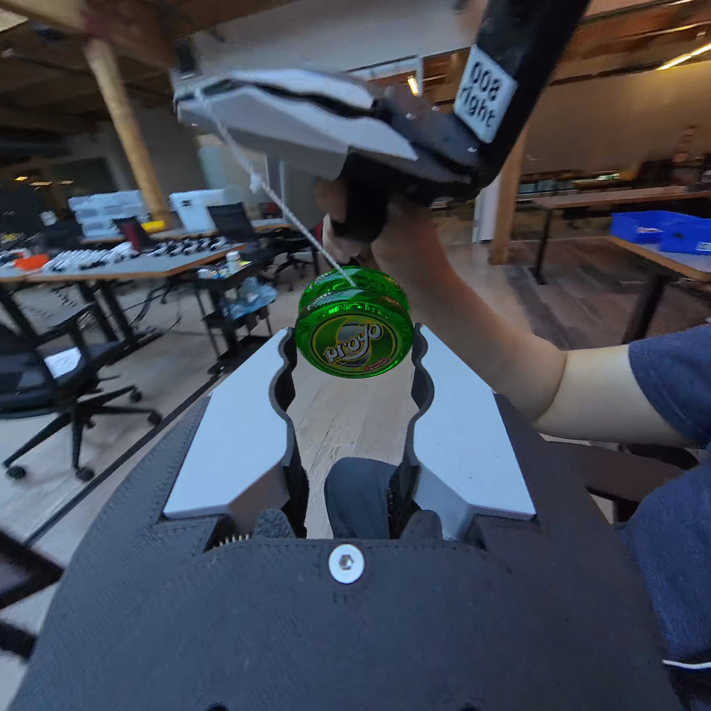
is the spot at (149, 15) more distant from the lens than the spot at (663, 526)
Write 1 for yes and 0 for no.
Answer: 1
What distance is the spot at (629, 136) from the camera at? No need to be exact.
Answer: 3.8 m
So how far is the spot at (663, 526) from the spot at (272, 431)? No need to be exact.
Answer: 0.4 m
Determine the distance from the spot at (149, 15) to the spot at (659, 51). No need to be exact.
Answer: 6.6 m
